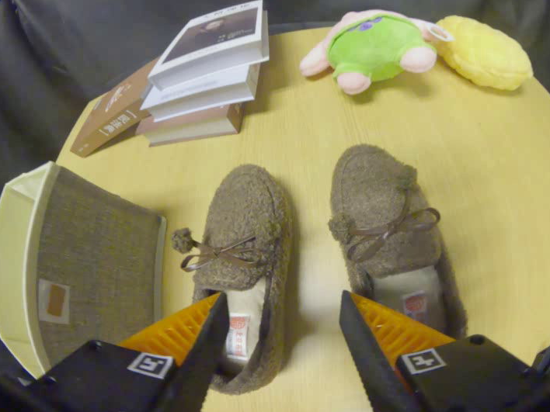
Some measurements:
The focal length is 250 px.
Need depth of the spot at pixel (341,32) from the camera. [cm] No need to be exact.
The spot at pixel (341,32) sits about 25 cm away.
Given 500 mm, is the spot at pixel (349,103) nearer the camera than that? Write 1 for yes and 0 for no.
1
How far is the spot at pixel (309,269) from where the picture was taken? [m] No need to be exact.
Looks like 0.24 m.
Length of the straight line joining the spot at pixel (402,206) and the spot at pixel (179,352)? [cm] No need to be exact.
Around 16 cm, point to point.
